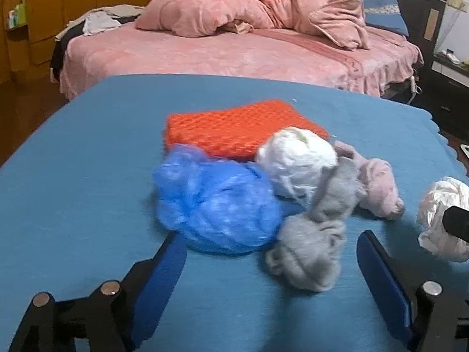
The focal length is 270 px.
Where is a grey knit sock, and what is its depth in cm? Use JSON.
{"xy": [307, 251], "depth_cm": 14.0}
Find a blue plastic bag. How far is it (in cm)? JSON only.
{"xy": [225, 207], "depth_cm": 15.9}
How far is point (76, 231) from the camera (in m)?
0.159
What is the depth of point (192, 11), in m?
0.793
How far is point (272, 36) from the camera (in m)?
0.956
